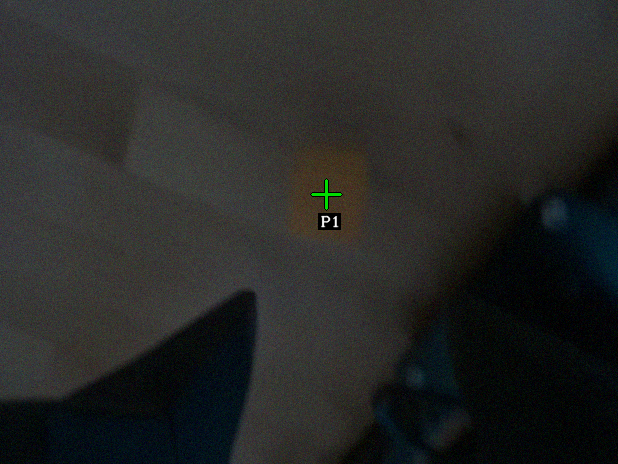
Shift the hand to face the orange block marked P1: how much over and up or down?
0.6 cm left, then 1.1 cm up.

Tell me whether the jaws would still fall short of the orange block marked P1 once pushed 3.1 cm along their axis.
Yes.

